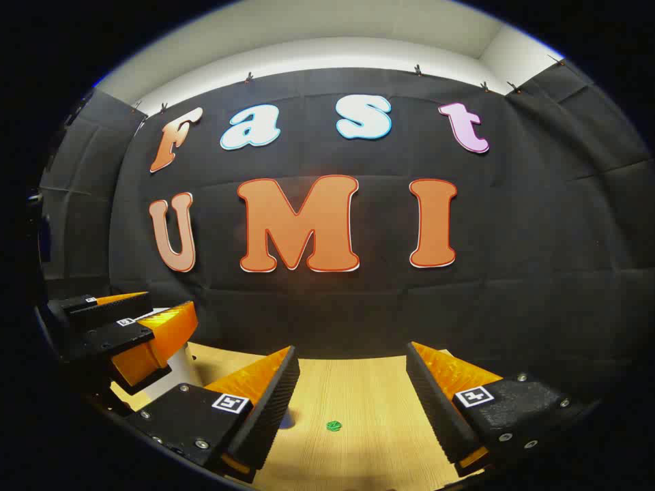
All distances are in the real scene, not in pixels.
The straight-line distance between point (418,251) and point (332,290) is 28.0 centimetres.
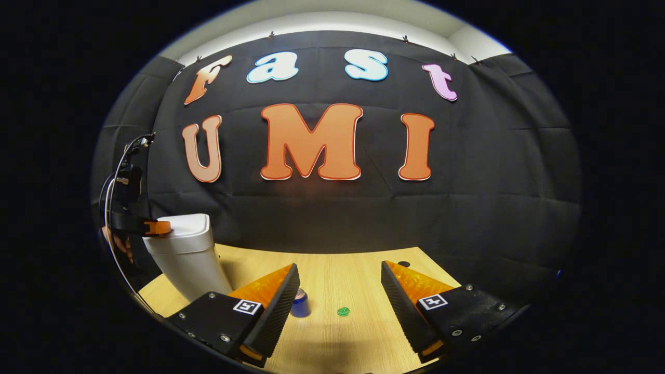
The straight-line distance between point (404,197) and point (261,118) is 64.1 centimetres.
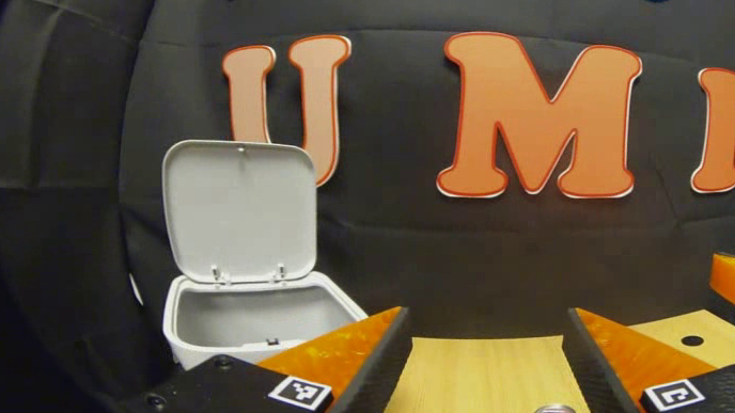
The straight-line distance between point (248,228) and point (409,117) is 35.5 centimetres.
